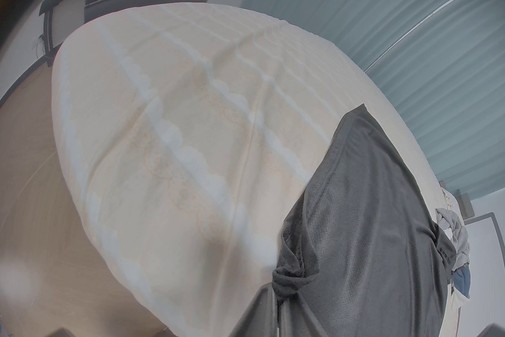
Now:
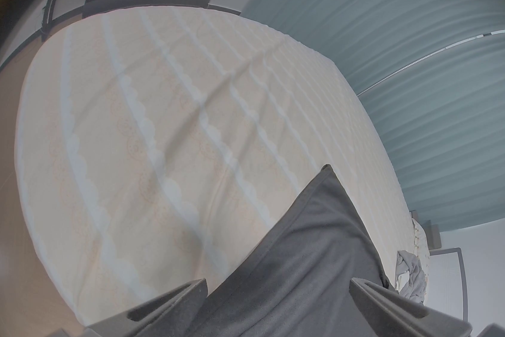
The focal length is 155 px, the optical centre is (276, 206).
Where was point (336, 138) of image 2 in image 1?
[353, 91]
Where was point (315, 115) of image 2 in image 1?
[329, 71]
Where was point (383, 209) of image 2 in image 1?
[412, 162]
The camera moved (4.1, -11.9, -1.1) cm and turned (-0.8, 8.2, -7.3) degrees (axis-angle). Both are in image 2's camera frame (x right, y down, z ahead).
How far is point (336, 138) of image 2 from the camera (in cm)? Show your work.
Same point in image 1: (353, 91)
Lens distortion: too large to triangulate
Depth: about 38.6 cm
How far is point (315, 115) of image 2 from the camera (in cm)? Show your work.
Same point in image 1: (329, 71)
Lens distortion: too large to triangulate
Depth: about 34.2 cm
